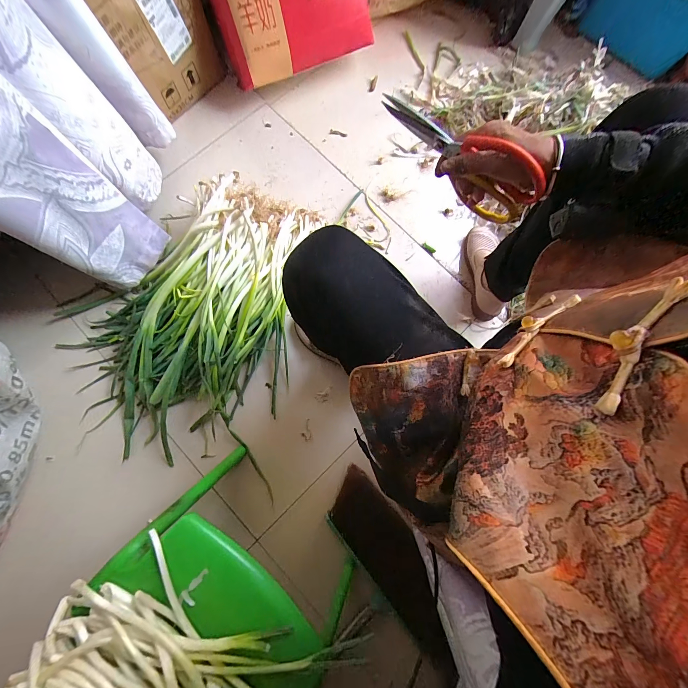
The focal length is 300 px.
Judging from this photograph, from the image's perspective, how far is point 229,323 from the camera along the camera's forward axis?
2.110ft

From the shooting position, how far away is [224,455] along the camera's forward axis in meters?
0.65

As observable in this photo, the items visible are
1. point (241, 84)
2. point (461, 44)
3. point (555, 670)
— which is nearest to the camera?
point (555, 670)

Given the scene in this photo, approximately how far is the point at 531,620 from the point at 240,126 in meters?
1.00

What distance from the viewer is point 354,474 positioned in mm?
641

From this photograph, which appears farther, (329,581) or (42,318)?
(42,318)

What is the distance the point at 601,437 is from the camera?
162 millimetres

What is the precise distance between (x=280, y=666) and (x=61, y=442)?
0.63 m

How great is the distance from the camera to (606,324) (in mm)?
190

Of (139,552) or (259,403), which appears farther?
(259,403)

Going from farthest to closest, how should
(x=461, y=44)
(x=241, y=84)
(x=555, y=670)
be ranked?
(x=461, y=44), (x=241, y=84), (x=555, y=670)

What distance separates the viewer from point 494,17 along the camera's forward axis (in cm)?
89.4

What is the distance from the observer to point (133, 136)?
2.036 ft

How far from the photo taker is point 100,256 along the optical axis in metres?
0.57

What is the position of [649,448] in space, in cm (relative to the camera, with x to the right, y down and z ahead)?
(14.5, 5.0, 14.4)

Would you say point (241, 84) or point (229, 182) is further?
point (241, 84)

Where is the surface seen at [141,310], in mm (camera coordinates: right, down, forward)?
(-437, -72, 656)

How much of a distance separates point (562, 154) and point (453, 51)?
907 millimetres

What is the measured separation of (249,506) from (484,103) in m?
1.12

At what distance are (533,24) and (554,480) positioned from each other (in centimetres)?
120.0

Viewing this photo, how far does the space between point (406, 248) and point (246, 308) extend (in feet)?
1.35

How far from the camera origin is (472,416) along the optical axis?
0.729 feet

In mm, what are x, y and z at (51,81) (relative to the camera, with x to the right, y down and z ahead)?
(-427, -384, 444)
